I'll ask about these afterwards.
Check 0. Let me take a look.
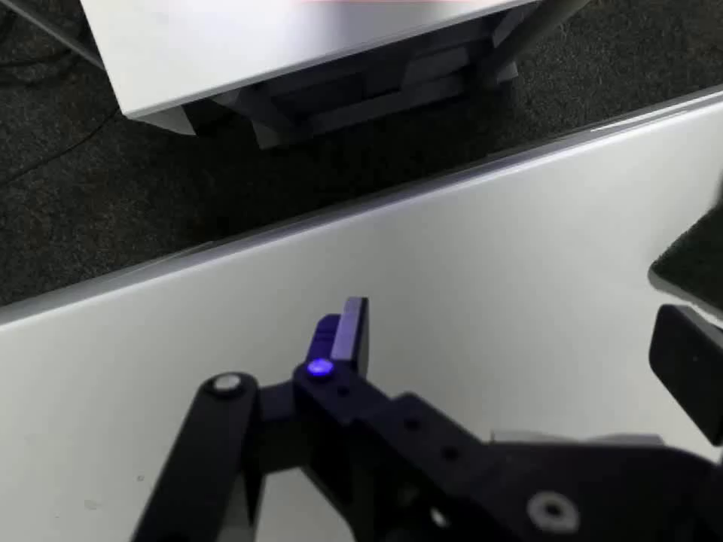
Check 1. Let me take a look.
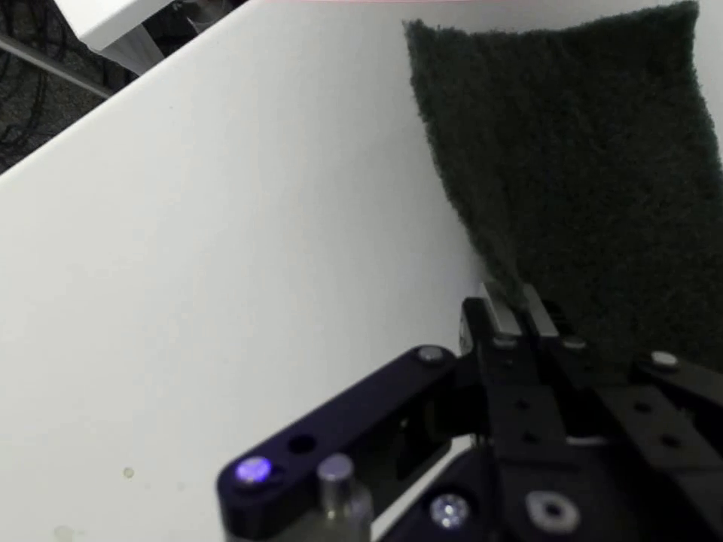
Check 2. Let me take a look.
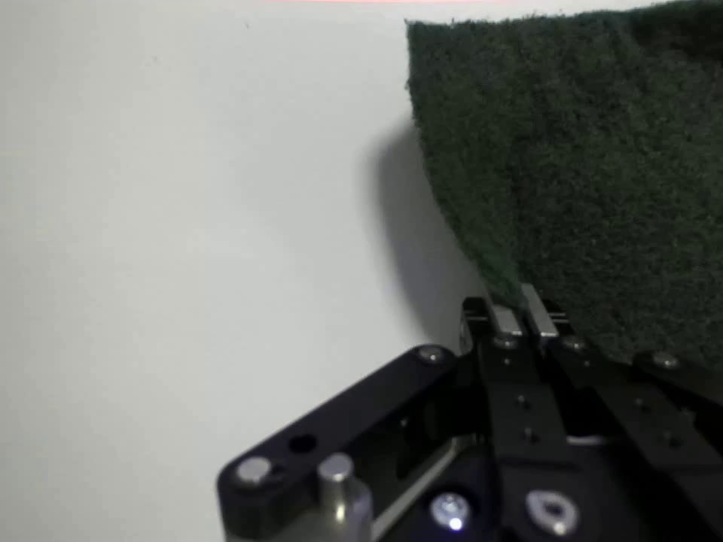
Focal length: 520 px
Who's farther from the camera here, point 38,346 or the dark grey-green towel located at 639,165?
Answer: point 38,346
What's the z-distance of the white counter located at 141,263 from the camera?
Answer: roughly 178 mm
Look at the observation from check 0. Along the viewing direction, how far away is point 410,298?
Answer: roughly 351 mm
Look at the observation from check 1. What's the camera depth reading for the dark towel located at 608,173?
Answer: roughly 176 mm
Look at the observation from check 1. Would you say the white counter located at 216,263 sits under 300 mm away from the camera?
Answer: yes
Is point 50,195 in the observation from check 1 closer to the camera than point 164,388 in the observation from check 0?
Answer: yes
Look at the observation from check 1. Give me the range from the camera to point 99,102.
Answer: roughly 1165 mm
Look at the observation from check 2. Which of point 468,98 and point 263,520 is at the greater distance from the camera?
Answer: point 468,98
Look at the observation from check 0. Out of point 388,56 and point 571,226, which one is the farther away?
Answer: point 388,56
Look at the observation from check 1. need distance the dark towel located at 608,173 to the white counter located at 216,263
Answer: roughly 151 mm
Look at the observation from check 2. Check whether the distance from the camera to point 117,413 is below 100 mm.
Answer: no
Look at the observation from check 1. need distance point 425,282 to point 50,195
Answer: roughly 155 mm
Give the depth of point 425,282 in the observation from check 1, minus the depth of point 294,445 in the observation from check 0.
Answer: 82 mm
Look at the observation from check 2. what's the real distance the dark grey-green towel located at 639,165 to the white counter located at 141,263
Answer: roughly 165 mm
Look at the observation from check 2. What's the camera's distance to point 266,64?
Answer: roughly 166 mm
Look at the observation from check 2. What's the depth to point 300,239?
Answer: roughly 172 mm
